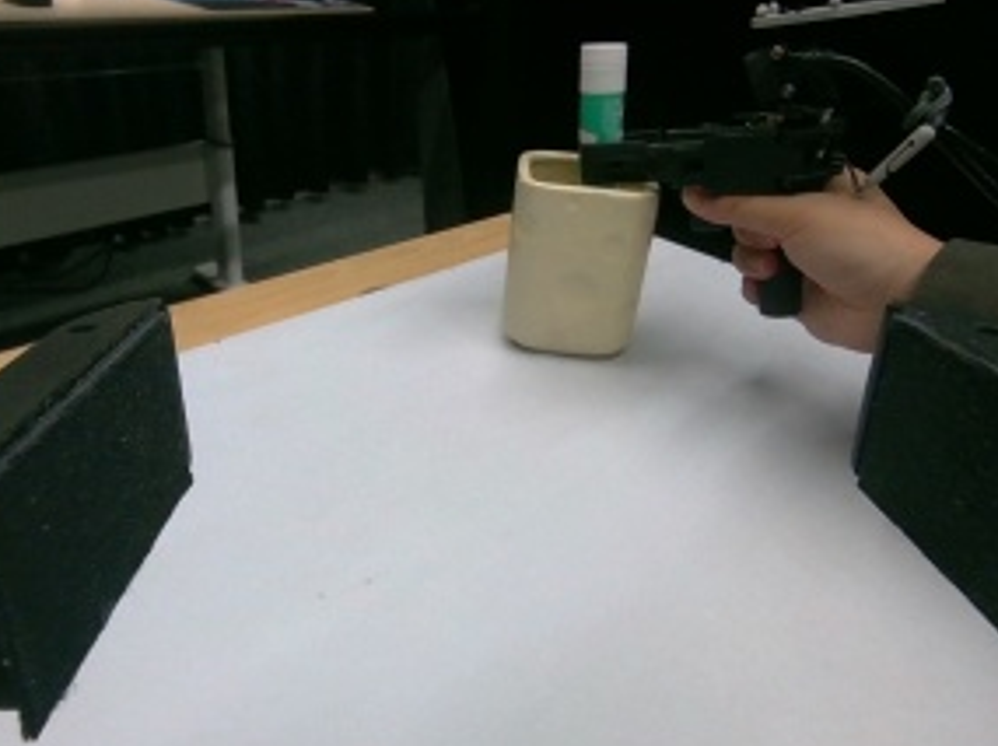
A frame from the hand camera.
[INFO] breadth of the cup near 583,225: 79 mm
[INFO] the cup near 583,225 depth: 429 mm
